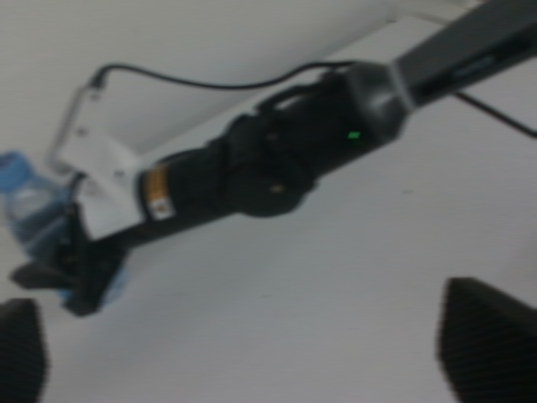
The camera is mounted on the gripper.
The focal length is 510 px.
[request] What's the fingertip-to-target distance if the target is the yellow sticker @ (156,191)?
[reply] 269 mm
